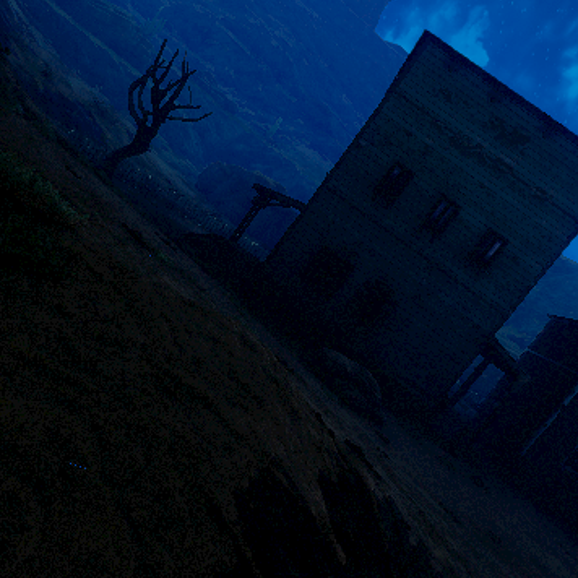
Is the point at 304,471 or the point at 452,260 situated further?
the point at 452,260

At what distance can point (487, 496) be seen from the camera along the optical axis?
16.8 metres

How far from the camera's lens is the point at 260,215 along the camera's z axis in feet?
151

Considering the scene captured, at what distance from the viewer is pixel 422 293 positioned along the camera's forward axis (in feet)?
62.2

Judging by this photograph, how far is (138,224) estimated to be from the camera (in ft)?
40.0

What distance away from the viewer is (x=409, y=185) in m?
18.5

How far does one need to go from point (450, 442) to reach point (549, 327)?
11.6 meters

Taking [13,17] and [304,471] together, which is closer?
[304,471]

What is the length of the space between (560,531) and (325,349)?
11.2 meters

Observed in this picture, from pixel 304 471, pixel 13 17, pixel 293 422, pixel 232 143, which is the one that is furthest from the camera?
pixel 232 143

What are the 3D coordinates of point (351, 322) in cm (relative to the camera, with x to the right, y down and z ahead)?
(220, 117, 1915)

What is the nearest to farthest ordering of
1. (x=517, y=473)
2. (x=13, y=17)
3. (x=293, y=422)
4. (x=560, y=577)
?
(x=293, y=422) < (x=560, y=577) < (x=517, y=473) < (x=13, y=17)

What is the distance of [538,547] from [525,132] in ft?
42.4

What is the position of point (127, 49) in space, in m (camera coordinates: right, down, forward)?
(-19.12, -28.26, 58.95)

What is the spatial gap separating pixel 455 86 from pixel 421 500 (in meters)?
13.5

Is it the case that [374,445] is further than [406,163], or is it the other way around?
[406,163]

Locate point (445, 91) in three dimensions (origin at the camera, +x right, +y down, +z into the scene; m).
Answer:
(5.31, -6.80, 18.08)

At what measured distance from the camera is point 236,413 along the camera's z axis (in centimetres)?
290

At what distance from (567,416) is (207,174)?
128 feet

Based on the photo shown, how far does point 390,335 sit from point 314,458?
15748mm

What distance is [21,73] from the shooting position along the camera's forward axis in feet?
85.8

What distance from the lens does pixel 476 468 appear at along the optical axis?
19243 mm

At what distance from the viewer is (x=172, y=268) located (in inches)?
399
